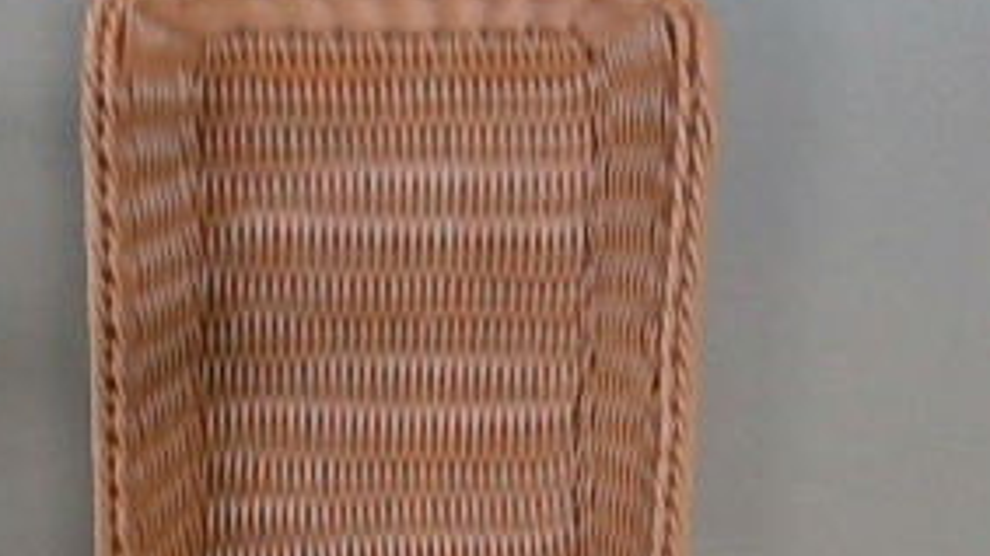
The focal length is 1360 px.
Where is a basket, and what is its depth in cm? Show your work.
Location: (400, 183)
Edges: (96, 358), (694, 358)
Size in pixels = 694 - 96 = 598 px
Physical size ≈ 24.1 cm
Distance = focal length * physical size / size in pixels = 1360 * 24.1 / 598 = 54.8 cm
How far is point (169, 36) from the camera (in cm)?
55.2
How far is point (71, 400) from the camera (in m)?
0.605
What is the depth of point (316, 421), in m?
0.607
